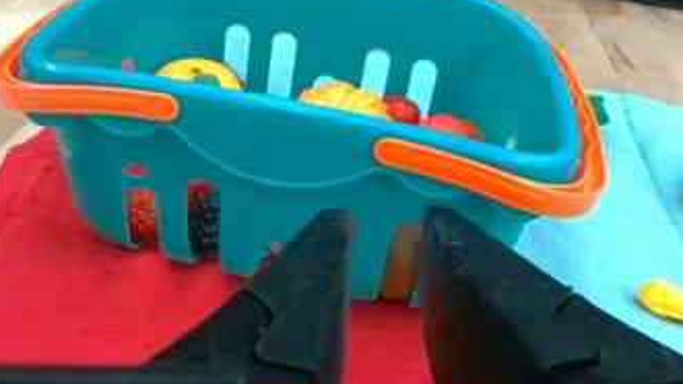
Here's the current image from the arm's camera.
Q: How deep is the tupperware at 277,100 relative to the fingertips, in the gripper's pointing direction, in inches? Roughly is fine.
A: 5 in
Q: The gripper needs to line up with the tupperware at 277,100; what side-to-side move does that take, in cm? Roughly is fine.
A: 3 cm left
